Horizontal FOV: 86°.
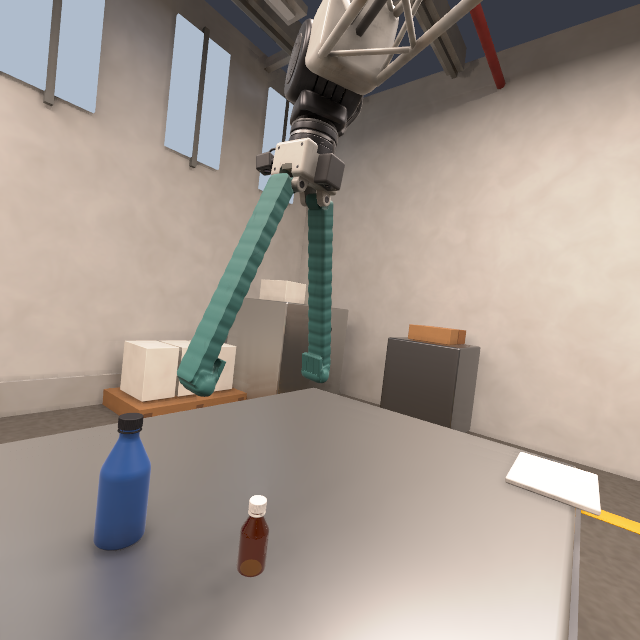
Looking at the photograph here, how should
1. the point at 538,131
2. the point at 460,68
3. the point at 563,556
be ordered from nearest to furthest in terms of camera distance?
the point at 563,556 < the point at 538,131 < the point at 460,68

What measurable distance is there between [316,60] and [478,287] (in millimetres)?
4050

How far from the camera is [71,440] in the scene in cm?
79.0

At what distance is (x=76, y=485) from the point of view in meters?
0.62

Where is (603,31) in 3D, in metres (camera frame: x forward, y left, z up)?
(3.358, -2.794, 2.843)

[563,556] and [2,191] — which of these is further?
[2,191]

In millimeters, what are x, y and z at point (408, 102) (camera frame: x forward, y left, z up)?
(4609, -1197, 2942)

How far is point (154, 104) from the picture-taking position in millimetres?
3628

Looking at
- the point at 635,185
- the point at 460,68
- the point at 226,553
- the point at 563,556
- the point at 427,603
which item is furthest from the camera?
the point at 460,68

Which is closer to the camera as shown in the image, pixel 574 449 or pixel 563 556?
pixel 563 556

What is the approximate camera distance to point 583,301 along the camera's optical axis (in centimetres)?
336.3

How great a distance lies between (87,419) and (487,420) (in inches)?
159.71

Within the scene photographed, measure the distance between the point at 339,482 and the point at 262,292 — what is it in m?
3.65

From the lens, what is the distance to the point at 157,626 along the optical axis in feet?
1.23

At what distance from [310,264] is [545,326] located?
3.85m

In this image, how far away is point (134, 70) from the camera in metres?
3.44

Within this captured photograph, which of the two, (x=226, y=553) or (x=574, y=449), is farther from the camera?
(x=574, y=449)

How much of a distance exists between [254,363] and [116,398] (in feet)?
4.50

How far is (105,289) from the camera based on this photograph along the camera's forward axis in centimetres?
345.4

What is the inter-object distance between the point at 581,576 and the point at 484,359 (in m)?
2.37

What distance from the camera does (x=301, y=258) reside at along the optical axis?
5.68 metres

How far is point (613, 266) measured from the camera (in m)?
3.23

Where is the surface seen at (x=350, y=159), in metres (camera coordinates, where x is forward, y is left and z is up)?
(5.154, -0.461, 2.428)
